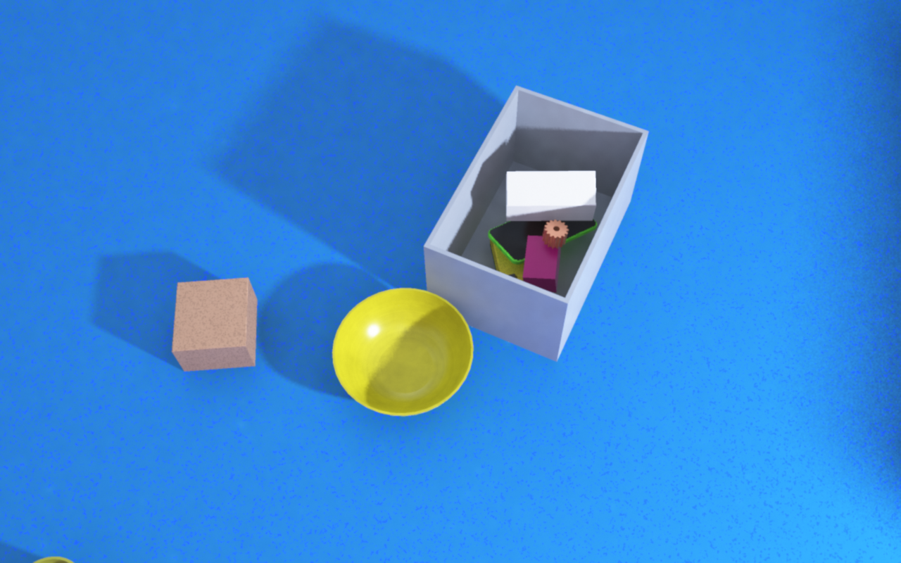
- real distance the gear @ (555, 233) to the bowl @ (402, 352) (feet): 0.9
- camera-to-bowl @ (402, 352) distance (feet): 4.3
- the box @ (550, 195)–the block @ (541, 264) distance (feet): 0.3
- the block @ (541, 264) camera depth (feet): 4.1
- 3D distance between the spot at (617, 291) and the spot at (438, 199) (feet): 1.0
- the spot at (536, 263) ↔ the spot at (504, 251) distance (feet): 0.2
- farther target (the spot at (438, 199), the gear @ (555, 233)): spot at (438, 199)
